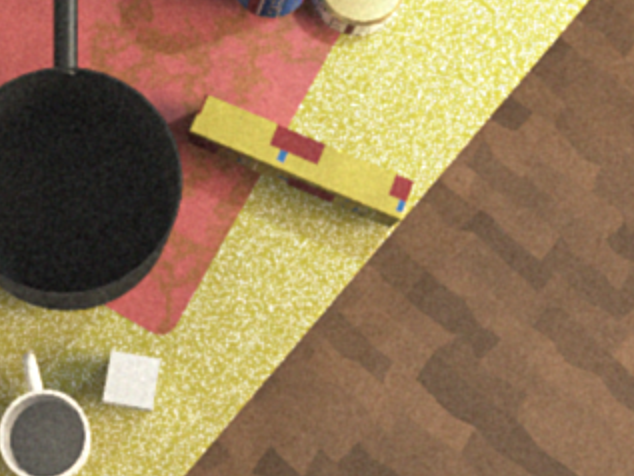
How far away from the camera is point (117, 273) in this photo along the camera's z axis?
120.3 cm

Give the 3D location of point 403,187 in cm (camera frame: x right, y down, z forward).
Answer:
(7.6, -4.6, 122.1)

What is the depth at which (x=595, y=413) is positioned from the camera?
2.23 m

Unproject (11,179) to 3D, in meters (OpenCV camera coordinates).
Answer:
(-0.281, -0.053, 1.204)

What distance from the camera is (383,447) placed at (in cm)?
216.6

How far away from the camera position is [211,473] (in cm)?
211.5

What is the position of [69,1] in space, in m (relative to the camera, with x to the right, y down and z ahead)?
(-0.212, -0.204, 1.119)

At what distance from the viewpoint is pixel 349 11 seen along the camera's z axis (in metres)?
1.25

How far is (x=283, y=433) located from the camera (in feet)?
7.04

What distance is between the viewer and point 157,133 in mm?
1164

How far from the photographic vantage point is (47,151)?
1.21 meters

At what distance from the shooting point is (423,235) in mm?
2242
